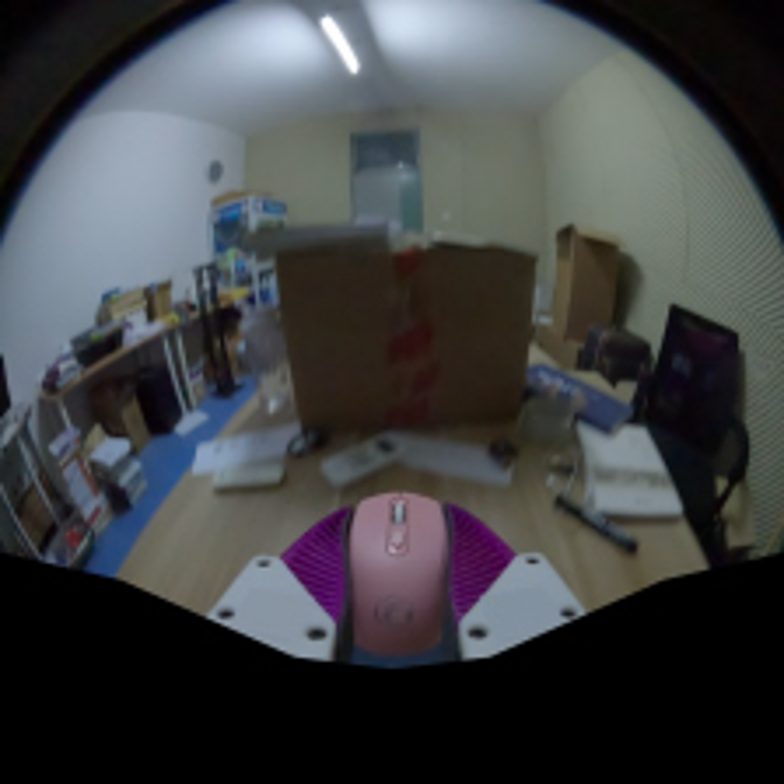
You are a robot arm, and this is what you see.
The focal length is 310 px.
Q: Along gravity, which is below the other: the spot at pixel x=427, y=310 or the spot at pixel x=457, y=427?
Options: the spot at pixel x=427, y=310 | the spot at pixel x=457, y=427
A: the spot at pixel x=457, y=427
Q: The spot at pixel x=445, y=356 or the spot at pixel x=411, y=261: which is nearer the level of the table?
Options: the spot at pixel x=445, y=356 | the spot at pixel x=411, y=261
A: the spot at pixel x=445, y=356
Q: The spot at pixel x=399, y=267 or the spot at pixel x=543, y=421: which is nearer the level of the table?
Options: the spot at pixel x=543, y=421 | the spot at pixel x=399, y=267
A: the spot at pixel x=543, y=421
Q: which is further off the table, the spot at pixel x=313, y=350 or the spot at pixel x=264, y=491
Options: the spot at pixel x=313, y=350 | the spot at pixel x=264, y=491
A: the spot at pixel x=313, y=350
